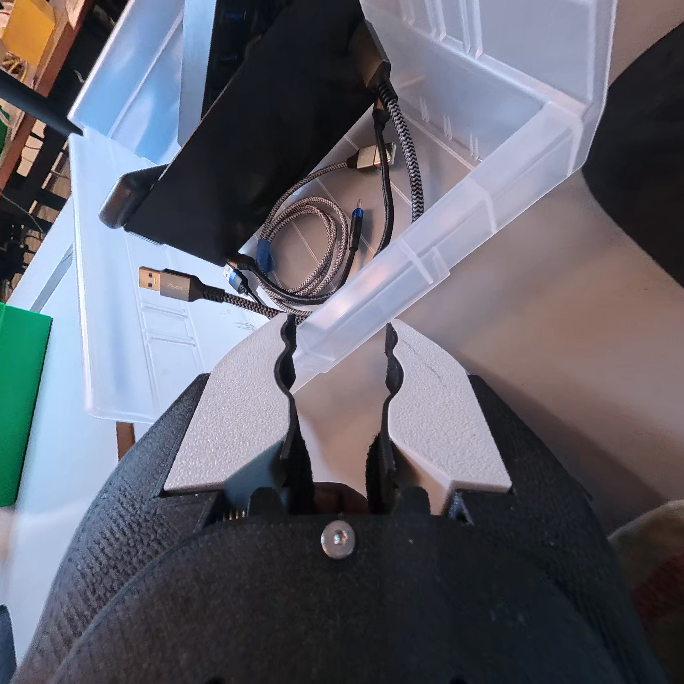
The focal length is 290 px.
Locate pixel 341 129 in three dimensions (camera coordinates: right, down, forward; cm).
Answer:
(0.0, -13.9, 18.8)

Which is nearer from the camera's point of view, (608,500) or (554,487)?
(554,487)

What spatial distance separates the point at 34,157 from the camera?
1375 millimetres

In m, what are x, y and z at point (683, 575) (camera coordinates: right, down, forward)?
(0.112, 0.077, 0.094)

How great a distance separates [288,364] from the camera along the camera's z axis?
10.0 centimetres

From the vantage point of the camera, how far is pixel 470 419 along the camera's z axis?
0.076 metres

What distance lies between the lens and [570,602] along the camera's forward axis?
0.043m

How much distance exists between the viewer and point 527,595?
4.3 cm

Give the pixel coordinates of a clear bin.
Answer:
(481, 207)

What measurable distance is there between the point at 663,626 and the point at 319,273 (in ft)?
0.684

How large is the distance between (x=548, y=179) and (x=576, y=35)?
0.041 metres

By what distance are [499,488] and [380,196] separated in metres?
0.178

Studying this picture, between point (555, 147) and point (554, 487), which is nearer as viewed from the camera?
point (554, 487)

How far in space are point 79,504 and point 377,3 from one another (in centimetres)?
46.1

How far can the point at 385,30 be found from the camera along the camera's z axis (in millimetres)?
151

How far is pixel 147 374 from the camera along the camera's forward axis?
0.159 m

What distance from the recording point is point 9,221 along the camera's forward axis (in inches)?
58.13

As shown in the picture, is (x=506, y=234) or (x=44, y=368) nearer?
(x=506, y=234)
